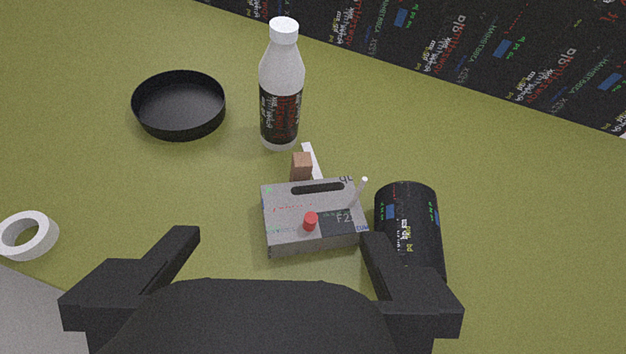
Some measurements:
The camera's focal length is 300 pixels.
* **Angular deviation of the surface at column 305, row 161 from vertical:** 89°
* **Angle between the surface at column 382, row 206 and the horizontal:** 65°
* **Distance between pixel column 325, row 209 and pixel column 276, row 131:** 13.0 centimeters
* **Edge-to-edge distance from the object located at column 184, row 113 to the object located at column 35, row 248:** 14.9 centimeters
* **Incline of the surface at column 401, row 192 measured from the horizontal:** 28°
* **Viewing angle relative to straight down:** 35°
